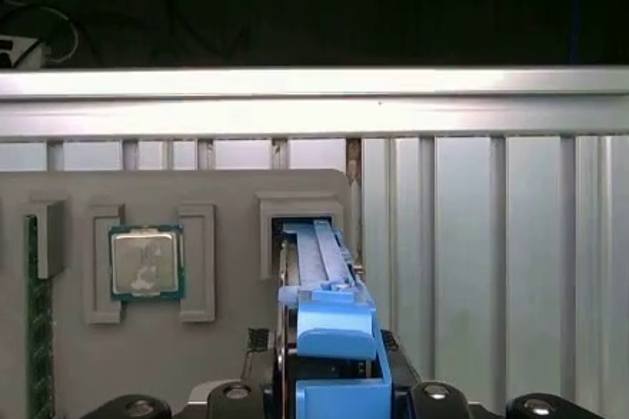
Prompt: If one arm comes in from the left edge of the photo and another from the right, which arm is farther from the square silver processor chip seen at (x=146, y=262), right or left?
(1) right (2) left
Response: 1

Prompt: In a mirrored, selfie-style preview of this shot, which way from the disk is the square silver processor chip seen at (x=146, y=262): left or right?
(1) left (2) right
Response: 2

